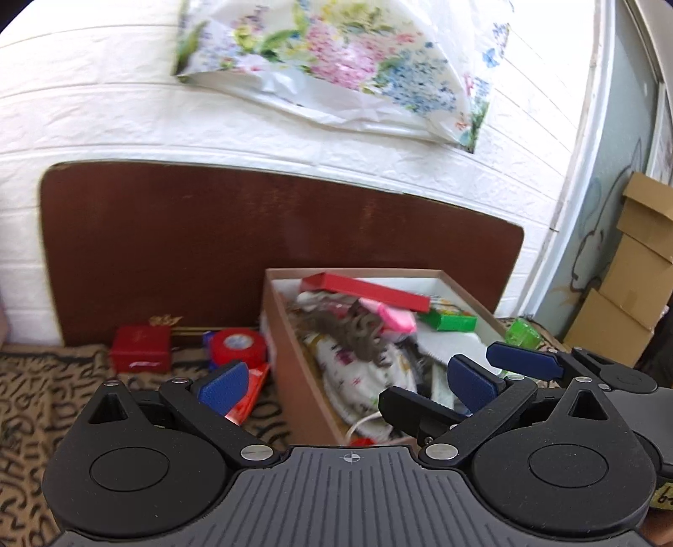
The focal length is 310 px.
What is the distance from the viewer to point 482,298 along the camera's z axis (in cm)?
63.7

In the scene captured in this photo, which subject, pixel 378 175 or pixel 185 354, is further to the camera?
pixel 378 175

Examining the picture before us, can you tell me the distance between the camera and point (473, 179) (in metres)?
0.523

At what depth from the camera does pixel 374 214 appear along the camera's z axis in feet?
1.419

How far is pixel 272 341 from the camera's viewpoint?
1.192 feet

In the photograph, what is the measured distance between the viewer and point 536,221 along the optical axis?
683 millimetres

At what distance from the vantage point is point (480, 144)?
19.34 inches

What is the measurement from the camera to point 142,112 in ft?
0.843

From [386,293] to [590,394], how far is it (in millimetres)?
271

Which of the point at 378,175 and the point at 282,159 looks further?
the point at 378,175

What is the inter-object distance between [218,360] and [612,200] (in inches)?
51.89

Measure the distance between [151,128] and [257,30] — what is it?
0.526 ft

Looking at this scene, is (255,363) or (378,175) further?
(378,175)

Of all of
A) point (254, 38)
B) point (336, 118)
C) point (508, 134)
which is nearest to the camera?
point (254, 38)

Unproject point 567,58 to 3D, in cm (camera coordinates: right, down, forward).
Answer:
(53.5, -55.7, 47.0)

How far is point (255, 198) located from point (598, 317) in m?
1.305

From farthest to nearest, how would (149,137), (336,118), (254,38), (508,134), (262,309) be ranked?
1. (508,134)
2. (262,309)
3. (336,118)
4. (149,137)
5. (254,38)

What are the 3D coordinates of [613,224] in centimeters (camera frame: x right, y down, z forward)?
(109.0, -25.4, 94.0)

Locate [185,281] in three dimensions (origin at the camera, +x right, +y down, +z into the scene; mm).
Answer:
(-209, -6, 364)

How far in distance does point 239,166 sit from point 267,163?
4.1cm

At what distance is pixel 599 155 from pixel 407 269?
80.3 centimetres

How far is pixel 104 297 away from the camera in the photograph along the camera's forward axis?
12.56 inches

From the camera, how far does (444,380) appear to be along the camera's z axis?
0.336 meters
